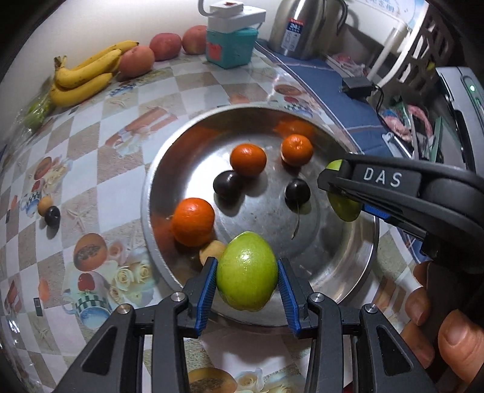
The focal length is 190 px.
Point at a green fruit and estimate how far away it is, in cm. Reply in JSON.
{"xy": [247, 272], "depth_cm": 9.7}
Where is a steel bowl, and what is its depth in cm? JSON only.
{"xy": [330, 251], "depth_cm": 17.9}
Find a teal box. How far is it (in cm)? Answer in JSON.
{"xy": [226, 55], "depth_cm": 24.6}
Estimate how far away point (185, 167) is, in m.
0.18
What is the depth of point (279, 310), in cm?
14.1
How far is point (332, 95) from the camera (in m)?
0.30
